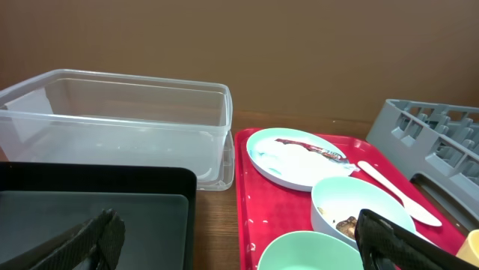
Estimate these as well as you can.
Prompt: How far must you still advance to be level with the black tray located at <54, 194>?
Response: 6.8 in forward.

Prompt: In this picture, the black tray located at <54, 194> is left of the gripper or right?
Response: From what I can see, left.

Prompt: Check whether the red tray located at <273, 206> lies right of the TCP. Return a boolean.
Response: True

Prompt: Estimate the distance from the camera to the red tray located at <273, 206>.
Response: That's 13.5 in.

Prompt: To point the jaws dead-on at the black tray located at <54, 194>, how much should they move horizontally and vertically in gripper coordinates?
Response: Move 9.4 in left and 5.2 in down.

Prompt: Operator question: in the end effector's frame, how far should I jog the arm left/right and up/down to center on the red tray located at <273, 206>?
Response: It's 1.9 in right and 6.6 in down.

